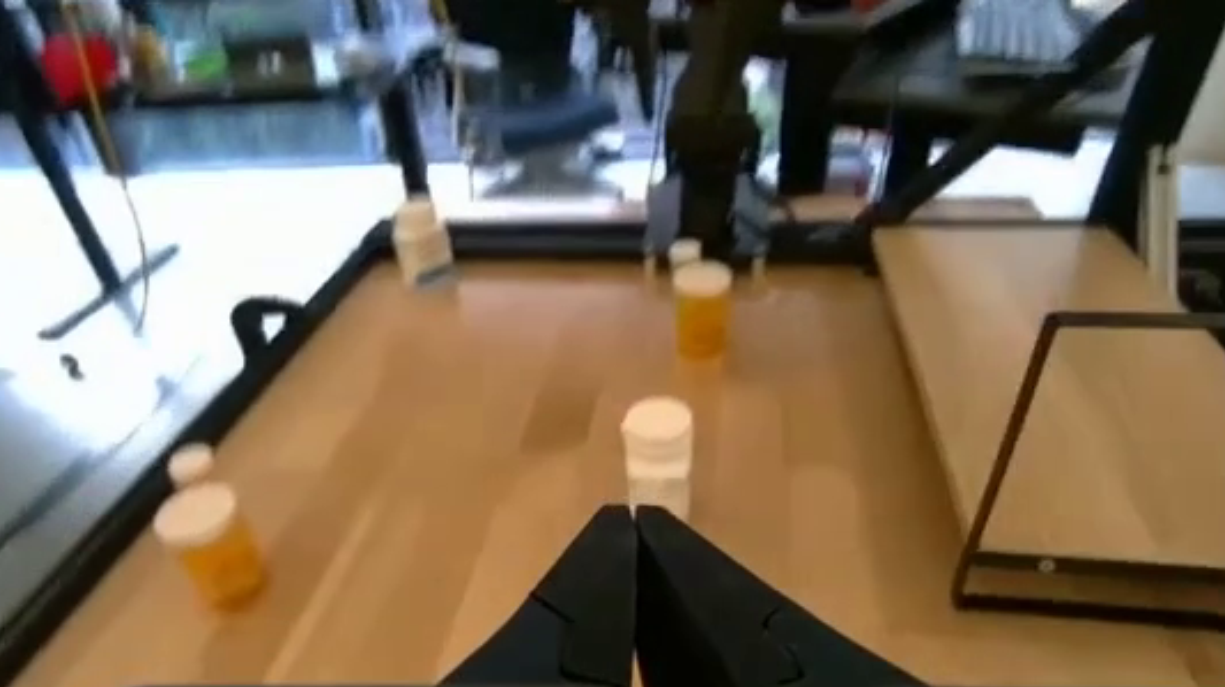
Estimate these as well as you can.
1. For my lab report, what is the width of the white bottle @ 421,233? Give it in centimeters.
5.5 cm
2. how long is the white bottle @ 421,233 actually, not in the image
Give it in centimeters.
8.3 cm
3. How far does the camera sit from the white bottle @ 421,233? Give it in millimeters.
733 mm
